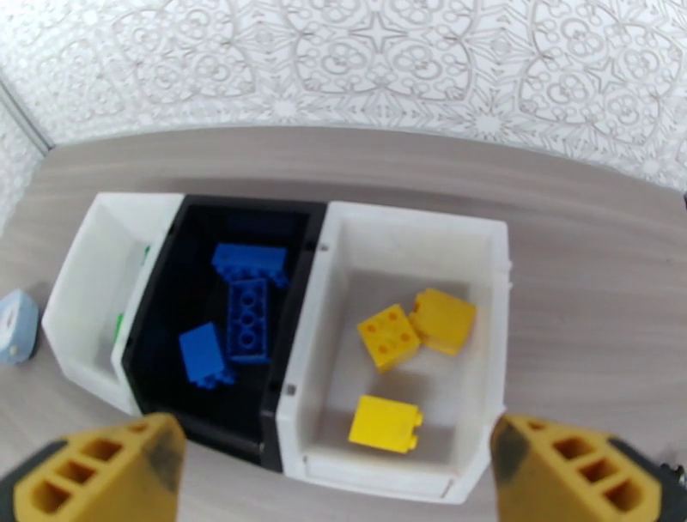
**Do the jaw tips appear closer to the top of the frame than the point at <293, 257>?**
No.

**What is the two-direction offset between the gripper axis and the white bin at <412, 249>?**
Right: 4.8 cm / down: 2.2 cm.

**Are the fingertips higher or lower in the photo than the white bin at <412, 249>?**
Lower.

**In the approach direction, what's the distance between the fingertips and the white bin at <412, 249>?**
17.1 cm.

